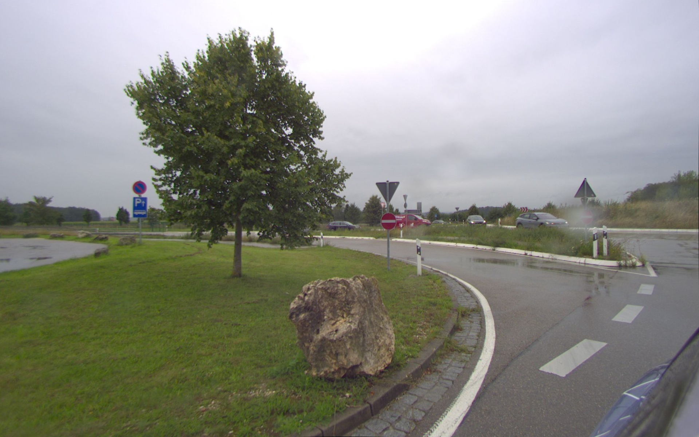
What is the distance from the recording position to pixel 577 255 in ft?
45.7

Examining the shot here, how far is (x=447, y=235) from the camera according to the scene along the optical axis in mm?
29332

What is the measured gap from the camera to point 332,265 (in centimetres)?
1348

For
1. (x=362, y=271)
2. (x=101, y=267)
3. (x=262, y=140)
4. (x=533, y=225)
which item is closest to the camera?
(x=262, y=140)

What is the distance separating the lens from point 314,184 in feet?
27.5

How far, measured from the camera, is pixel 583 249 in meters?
14.2

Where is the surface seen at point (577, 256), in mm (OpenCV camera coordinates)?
(8931, 1571, 13860)

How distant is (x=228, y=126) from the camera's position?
7707 mm

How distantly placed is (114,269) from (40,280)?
1670 millimetres

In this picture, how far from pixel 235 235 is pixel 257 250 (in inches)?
441

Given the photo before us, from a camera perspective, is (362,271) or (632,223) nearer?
(362,271)

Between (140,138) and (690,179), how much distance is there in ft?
180

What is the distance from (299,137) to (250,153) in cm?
156

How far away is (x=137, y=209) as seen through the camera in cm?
1608

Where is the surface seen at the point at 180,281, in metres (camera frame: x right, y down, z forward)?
(-3.83, 1.50, 8.43)

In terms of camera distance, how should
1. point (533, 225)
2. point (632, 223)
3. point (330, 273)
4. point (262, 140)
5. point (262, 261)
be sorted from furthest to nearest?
point (632, 223), point (533, 225), point (262, 261), point (330, 273), point (262, 140)

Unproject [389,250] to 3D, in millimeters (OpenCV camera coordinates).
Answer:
(2639, 2056, 21230)

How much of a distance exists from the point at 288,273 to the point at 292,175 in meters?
3.62

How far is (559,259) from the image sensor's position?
14.7 metres

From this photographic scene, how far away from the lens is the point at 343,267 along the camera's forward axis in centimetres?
1299

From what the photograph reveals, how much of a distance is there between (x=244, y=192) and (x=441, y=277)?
222 inches

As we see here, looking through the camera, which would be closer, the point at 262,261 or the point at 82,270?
the point at 82,270

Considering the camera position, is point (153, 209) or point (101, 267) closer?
point (153, 209)
